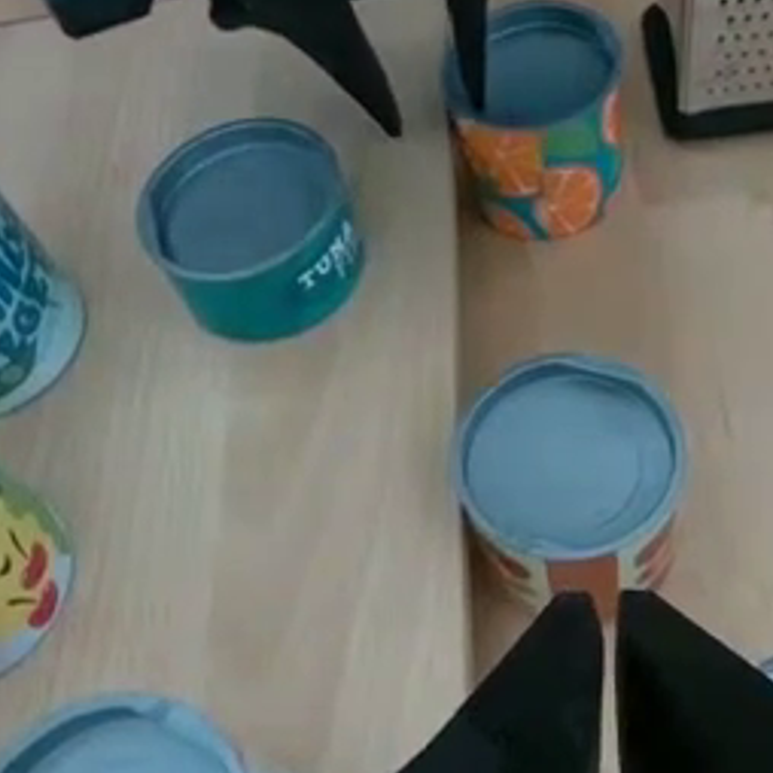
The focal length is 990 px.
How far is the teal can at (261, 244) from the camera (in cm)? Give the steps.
Actual span ~ 7.2 cm
Edge pixels: (205, 132), (304, 331)
Apparent span = sqrt((304 - 205)**2 + (331 - 132)**2) = 222 px
Distance from the camera = focal length * actual span / apparent span = 990 * 7.2 / 222 = 32.1 cm
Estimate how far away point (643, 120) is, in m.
0.404
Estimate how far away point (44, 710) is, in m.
0.266
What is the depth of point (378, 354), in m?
0.307
